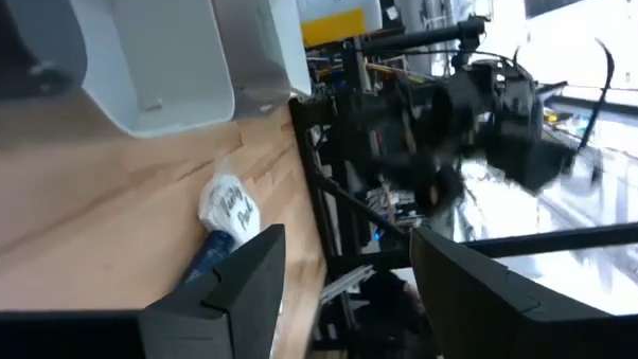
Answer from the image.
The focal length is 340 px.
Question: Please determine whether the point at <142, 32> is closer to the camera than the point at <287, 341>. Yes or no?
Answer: yes

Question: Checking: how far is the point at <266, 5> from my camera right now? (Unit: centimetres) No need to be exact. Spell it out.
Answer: forty-one centimetres

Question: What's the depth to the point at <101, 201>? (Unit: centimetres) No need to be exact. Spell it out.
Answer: twenty-two centimetres

